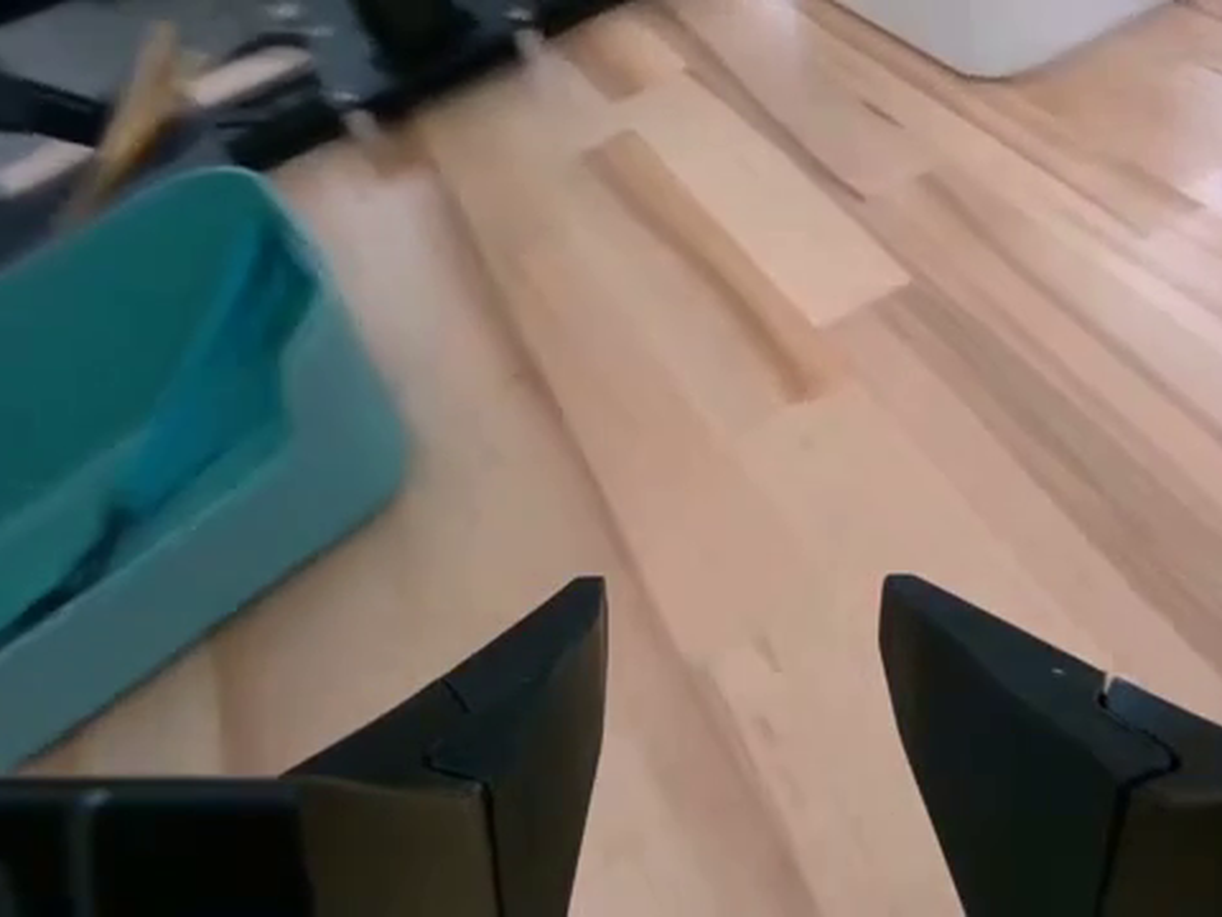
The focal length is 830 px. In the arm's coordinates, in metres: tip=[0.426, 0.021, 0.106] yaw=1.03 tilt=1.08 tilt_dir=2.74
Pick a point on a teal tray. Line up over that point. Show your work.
Teal tray: pixel (19, 380)
Where the gripper would land: (845, 843)
Gap right in the image ≈ -0.280 m
Gap up in the image ≈ 0.164 m
Image right, in the arm's axes = (cos(yaw), sin(yaw)) = (cos(1.03), sin(1.03)) = (0.515, 0.857)
Image up, in the arm's axes = (-sin(yaw), cos(yaw)) = (-0.857, 0.515)
Move = gap right · image right + gap up · image up = -0.280 · (0.515, 0.857) + 0.164 · (-0.857, 0.515) = (-0.285, -0.155) m
New position = tip + move = (0.426, 0.021) + (-0.285, -0.155) = (0.141, -0.134) m
Distance to move = √((-0.285)² + (-0.155)²) = 0.324 m
Already lined up (within 0.02 m)? 0.324 ≥ 0.02, so no
